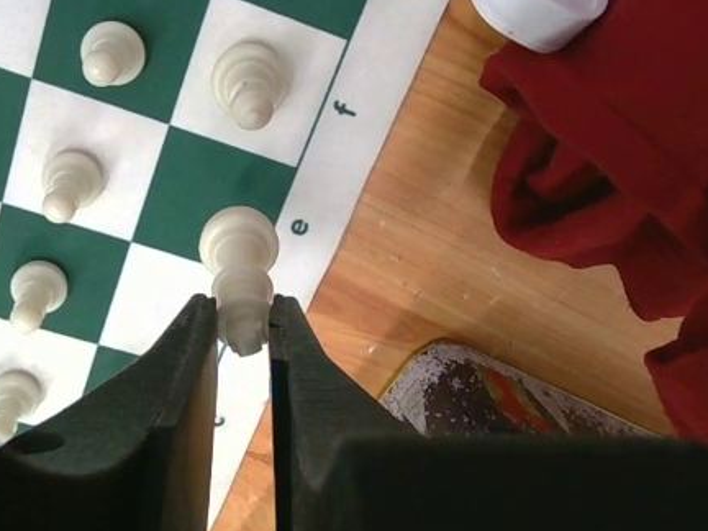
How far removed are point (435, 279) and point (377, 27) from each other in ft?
0.262

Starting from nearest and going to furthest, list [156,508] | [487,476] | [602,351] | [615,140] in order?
1. [487,476]
2. [156,508]
3. [615,140]
4. [602,351]

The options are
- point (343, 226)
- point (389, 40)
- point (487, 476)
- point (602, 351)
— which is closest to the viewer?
point (487, 476)

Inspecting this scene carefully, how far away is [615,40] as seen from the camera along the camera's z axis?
0.158 metres

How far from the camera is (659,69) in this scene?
5.86 inches

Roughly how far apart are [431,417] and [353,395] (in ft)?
0.408

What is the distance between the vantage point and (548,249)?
18.7cm

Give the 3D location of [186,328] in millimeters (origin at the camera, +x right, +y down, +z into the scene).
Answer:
(-28, 11, 117)

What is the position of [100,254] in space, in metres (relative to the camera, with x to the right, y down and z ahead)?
(-0.073, -0.003, 0.197)

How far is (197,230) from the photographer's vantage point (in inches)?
7.81

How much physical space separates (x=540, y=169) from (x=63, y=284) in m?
0.137

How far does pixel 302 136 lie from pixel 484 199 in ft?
0.190

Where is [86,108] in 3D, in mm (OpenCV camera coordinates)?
(-70, -41, 176)

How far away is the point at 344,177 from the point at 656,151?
8.1 centimetres

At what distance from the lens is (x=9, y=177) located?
0.181 metres

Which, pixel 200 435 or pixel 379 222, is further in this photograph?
pixel 379 222

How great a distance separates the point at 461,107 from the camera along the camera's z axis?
19.6cm

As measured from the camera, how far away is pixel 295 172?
19.5 cm

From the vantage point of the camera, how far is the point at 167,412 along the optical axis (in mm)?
83

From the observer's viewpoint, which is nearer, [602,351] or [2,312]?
[2,312]

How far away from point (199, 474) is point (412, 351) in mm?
135

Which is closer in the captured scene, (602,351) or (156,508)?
(156,508)

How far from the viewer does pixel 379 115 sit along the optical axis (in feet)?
0.629
